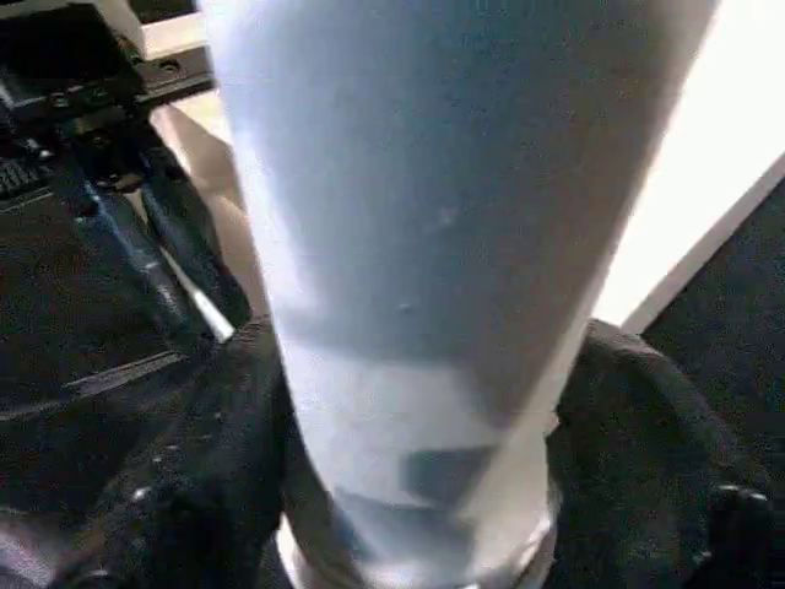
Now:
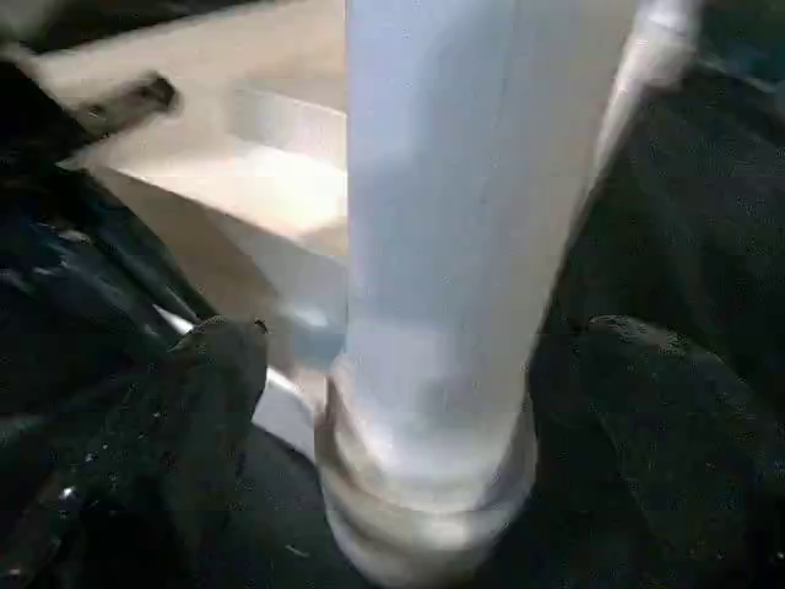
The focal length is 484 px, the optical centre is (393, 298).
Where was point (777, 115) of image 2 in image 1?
out of view
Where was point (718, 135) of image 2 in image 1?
out of view
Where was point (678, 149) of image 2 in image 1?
out of view
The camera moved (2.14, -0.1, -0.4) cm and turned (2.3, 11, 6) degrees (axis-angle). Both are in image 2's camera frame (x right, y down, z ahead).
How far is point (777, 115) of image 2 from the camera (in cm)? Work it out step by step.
Match in image 1: out of view, so can't triangulate
Depth: about 38.8 cm
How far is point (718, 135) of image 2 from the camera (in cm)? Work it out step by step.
Match in image 1: out of view, so can't triangulate
Depth: about 35.3 cm
